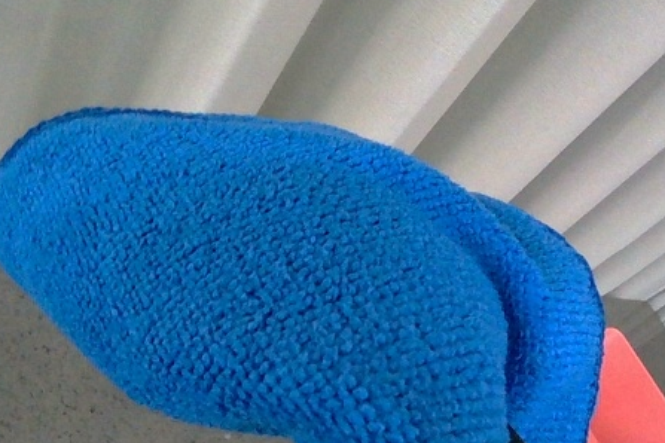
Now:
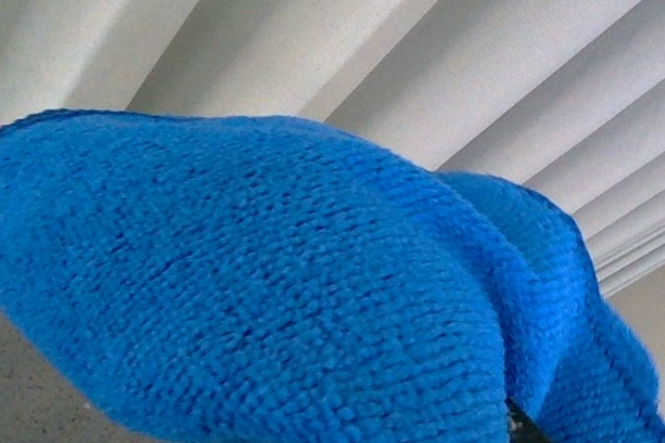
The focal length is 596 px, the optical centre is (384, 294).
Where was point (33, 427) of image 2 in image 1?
out of view
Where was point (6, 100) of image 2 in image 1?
hidden
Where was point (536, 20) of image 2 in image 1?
[633, 13]
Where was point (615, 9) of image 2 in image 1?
out of view
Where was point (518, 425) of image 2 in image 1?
on the gripper
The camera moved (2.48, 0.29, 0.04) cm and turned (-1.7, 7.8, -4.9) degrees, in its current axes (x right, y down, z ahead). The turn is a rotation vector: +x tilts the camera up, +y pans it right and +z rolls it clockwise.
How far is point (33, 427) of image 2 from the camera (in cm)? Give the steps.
In image 1: out of view, so can't triangulate
Estimated depth ≈ 39.3 cm
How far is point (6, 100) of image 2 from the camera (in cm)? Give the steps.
In image 1: hidden, so can't triangulate
Estimated depth ≈ 42.9 cm
